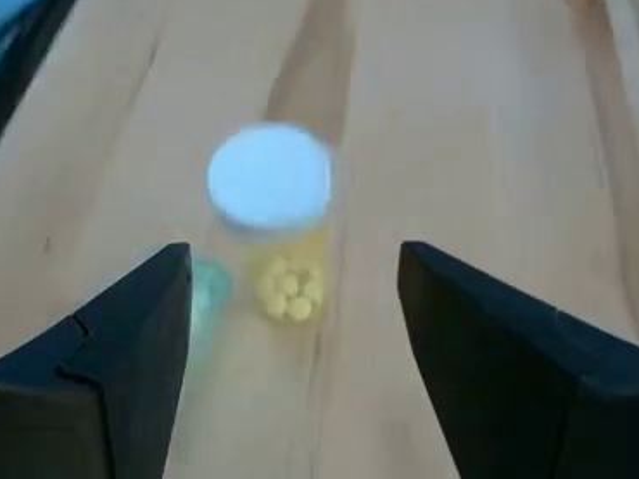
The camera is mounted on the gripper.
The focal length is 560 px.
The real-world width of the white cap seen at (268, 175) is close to 26 mm.
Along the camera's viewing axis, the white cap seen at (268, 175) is 120 mm out.
